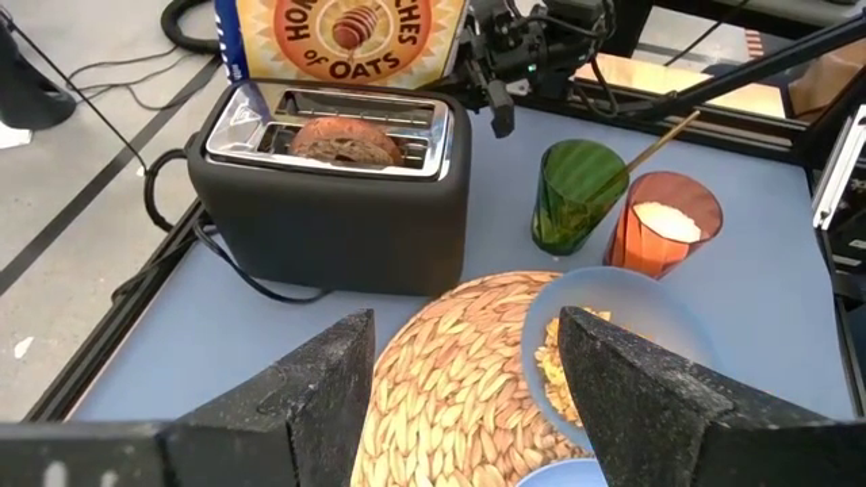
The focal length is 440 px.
Say the depth of the light-blue plate seen at (614, 290). Answer: ~16.8 inches
If the hand keeps moving straight where it points, how far until the fingertips are level with the brown bagel seen at (334, 140)? Answer: ~9.8 inches
Should the gripper go up or down in the onboard camera view so it's aimed squarely at the brown bagel seen at (334, 140)? Answer: Up
Left or right of the gripper: the brown bagel seen at (334, 140)? Answer: Left
